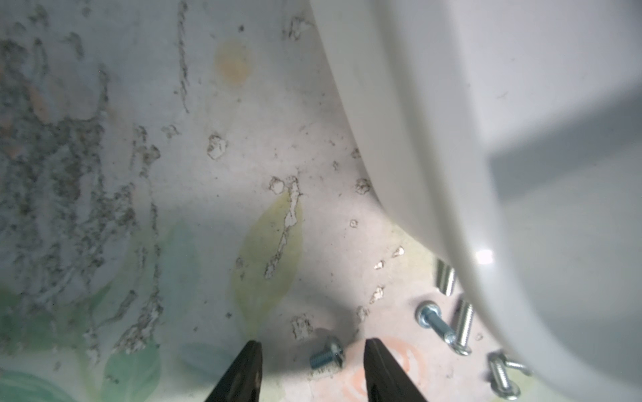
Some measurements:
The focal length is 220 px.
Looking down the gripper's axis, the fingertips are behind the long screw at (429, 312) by 0.4 inches.
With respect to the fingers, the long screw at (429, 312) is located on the right.
